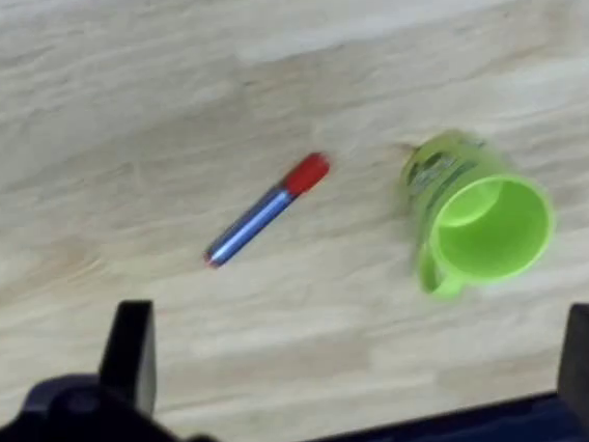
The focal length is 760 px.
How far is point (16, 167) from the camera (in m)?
0.607
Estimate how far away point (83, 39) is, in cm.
56.3
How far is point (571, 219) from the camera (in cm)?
63.8
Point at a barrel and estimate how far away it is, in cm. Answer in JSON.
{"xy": [248, 227], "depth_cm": 62.0}
